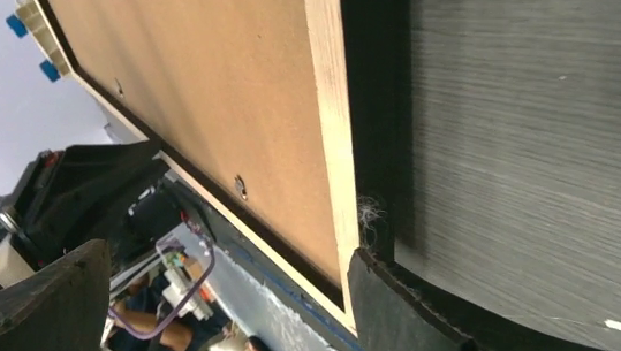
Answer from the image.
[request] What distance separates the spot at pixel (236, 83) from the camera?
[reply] 25.1 cm
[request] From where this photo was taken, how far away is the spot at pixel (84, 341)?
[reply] 11.4 cm
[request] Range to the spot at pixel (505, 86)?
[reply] 15.5 cm
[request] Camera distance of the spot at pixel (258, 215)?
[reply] 32.9 cm
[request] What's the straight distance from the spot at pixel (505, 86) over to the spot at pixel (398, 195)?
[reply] 9.2 cm
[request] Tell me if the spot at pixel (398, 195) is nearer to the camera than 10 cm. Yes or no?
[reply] no
